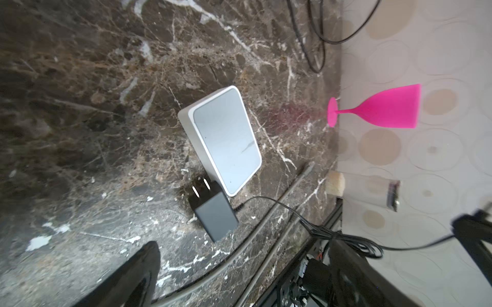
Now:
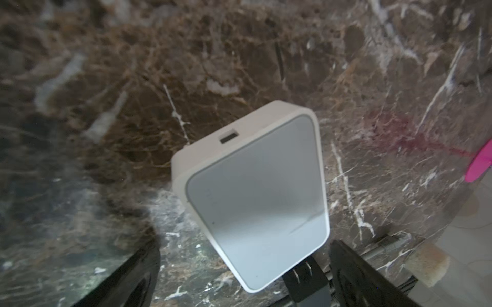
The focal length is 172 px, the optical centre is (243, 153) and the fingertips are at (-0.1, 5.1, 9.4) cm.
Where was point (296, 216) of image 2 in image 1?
[241, 141]
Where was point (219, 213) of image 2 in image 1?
[208, 132]
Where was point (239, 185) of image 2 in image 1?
[214, 120]
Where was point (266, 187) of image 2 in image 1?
[225, 123]
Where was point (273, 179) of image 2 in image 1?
[226, 119]
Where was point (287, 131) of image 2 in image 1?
[226, 96]
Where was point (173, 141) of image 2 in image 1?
[176, 113]
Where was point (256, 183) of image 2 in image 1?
[220, 120]
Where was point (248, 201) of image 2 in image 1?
[218, 129]
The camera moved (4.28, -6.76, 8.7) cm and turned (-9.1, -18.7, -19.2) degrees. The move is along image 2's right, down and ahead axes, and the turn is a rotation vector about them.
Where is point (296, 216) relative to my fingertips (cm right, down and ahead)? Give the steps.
Same point in image 1: (241, 141)
Lens distortion: small
With the camera's turn undone = (241, 141) rotated by (9.1, 18.7, 19.2) degrees = (308, 122)
Parallax in y = 122 − 216 = -94 px
Pixels from centre = 122 − 153 = -31 px
Depth = (focal length × move down − pixels from centre × move ahead) / parallax = (172 × (-6.76) − (-31) × 8.7) / (-94) = (-1162.72 − (-269.7)) / (-94) = -893.02 / (-94) = 9.5 cm
Right of the camera ≈ 2.9 cm
Down from the camera ≈ 3.3 cm
From the fingertips = (right, down, depth) − fingertips = (2.9, 3.3, 9.5) − (-0.1, 5.1, 9.4) = (3.0, -1.8, 0.1) cm
Between the fingers? maybe
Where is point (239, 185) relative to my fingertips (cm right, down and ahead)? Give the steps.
Same point in image 1: (214, 120)
Lens distortion: small
With the camera's turn undone = (214, 120) rotated by (9.1, 18.7, 19.2) degrees = (288, 92)
Parallax in y = 92 − 185 = -93 px
Pixels from centre = 92 − 153 = -61 px
Depth = (focal length × move down − pixels from centre × move ahead) / parallax = (172 × (-6.76) − (-61) × 8.7) / (-93) = (-1162.72 − (-530.7)) / (-93) = -632.02 / (-93) = 6.8 cm
Right of the camera = (x − centre x) × depth / focal length = (239 − 243) × 6.8 / 172 = -0.2 cm
Down from the camera = (y − centre y) × depth / focal length = (185 − 153) × 6.8 / 172 = 1.3 cm
From the fingertips = (right, down, depth) − fingertips = (-0.2, 1.3, 6.8) − (-0.1, 5.1, 9.4) = (-0.1, -3.8, -2.6) cm
Between the fingers? no
